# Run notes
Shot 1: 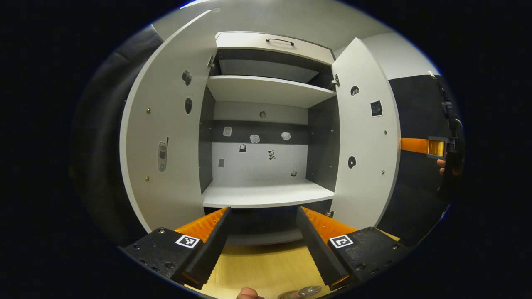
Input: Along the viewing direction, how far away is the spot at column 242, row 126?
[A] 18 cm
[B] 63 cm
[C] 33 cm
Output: B
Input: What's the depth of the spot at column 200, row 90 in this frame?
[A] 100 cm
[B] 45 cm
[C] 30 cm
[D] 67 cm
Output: C
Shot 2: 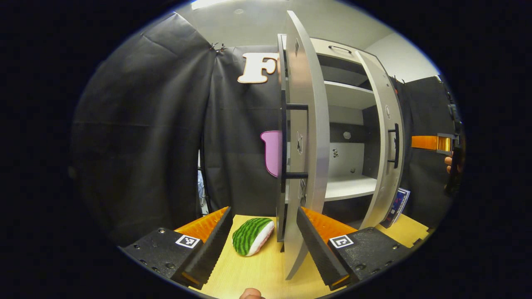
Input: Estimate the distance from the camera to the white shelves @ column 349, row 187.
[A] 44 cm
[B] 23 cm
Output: A
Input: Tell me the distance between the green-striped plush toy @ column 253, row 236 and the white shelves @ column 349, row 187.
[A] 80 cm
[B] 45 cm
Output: B
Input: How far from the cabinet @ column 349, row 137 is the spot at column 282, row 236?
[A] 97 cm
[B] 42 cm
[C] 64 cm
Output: C
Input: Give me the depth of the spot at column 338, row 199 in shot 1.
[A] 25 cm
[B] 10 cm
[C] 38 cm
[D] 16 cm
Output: C
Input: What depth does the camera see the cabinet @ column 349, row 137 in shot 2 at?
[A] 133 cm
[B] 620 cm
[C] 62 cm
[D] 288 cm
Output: C
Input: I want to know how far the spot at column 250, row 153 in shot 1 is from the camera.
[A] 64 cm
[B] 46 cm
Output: A
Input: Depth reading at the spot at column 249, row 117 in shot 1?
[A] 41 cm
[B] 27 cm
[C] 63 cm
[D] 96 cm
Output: C
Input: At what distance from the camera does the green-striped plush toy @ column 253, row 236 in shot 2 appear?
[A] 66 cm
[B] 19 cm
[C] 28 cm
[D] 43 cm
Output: D
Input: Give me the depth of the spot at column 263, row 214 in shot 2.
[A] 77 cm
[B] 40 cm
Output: A
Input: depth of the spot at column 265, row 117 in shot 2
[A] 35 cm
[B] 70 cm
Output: B
